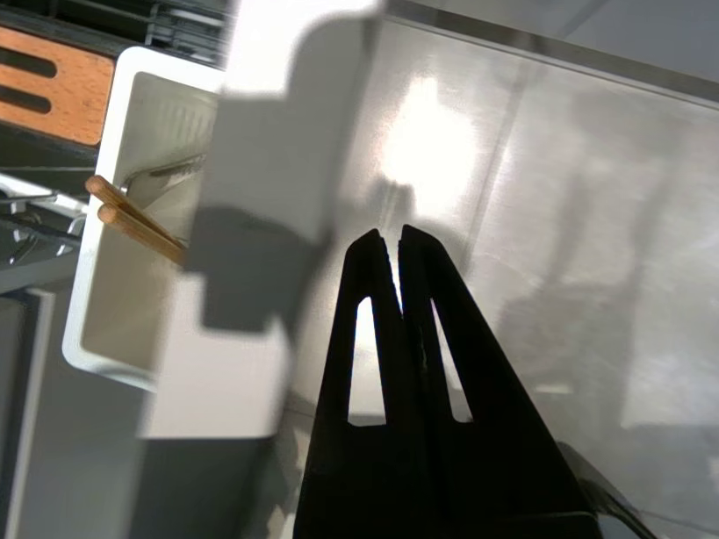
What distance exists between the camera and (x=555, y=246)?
33.54 inches

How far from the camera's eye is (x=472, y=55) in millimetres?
818

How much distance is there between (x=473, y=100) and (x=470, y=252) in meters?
0.220

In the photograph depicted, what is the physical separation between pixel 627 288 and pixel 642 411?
19.8 centimetres

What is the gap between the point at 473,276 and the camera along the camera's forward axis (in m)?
0.868

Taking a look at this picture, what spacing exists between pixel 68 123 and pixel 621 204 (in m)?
0.761

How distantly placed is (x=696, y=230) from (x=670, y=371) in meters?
0.216

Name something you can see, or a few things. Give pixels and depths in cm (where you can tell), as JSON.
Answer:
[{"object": "chopsticks", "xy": [129, 218]}, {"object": "pale tiled floor", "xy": [625, 289], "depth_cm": 85.5}, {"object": "white utensil cup", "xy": [94, 227]}]

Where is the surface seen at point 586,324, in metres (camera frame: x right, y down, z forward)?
(0.340, 0.083, 0.869)

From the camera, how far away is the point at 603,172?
82.9 centimetres

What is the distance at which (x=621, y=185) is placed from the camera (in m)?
0.830

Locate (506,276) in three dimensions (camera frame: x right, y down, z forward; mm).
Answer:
(216, 10, 865)

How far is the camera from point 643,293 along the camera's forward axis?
854 mm

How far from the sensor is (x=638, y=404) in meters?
0.883

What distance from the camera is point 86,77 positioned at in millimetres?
280
